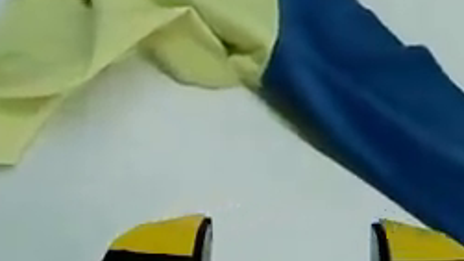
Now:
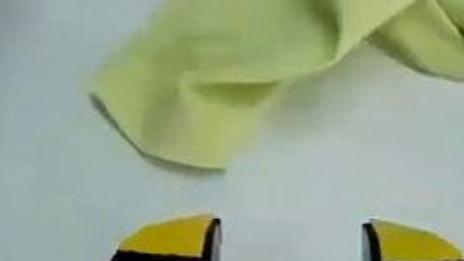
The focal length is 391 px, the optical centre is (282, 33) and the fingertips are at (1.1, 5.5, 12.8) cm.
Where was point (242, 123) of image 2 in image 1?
[27, 129]
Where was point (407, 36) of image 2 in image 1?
[170, 49]
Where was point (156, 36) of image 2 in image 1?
out of view
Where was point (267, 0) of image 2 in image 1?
[63, 19]
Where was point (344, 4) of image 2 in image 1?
[102, 26]
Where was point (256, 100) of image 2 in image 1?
[37, 111]
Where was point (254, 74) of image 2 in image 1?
[32, 91]
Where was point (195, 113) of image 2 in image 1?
out of view
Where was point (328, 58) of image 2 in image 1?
[83, 74]
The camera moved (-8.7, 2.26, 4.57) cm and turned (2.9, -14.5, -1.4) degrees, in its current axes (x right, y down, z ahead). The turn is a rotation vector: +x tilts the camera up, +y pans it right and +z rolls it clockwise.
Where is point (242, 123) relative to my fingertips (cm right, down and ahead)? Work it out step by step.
Match in image 1: (27, 129)
Lens distortion: too large to triangulate
Depth ≈ 18.4 cm
Right of the camera = (x - centre x) × depth / focal length = (242 - 282) × 18.4 / 391 = -1.9 cm
Down from the camera = (y - centre y) × depth / focal length = (123 - 33) × 18.4 / 391 = 4.2 cm
From the fingertips = (right, down, depth) - fingertips = (-1.9, 4.2, 18.4) - (1.1, 5.5, 12.8) = (-3.0, -1.3, 5.6) cm
Is that point where the fingertips would close? no
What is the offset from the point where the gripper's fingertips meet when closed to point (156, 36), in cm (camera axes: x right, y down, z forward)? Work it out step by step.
Match in image 1: out of view, so can't triangulate
Depth ≈ 22.7 cm
Right of the camera ≈ -7.6 cm
Down from the camera ≈ 0.2 cm
From the fingertips = (right, down, depth) - fingertips = (-7.6, 0.2, 22.7) - (1.1, 5.5, 12.8) = (-8.7, -5.3, 9.9) cm
Is that point where the fingertips would close? no
